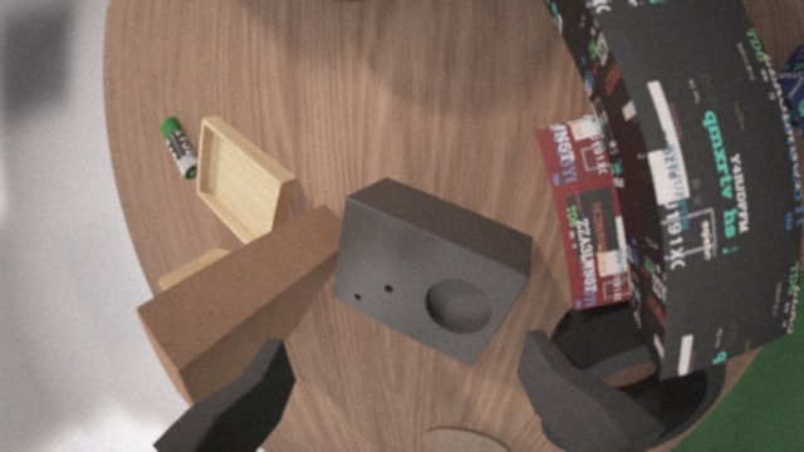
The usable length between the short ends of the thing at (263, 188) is 3.8 inches.
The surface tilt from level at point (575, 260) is 0 degrees.
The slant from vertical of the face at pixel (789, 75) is 0 degrees.
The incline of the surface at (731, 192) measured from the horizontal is 12 degrees.
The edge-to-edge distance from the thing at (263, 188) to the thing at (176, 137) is 0.5 inches.
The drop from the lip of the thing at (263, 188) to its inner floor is 0.4 inches.
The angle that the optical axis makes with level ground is 57 degrees.
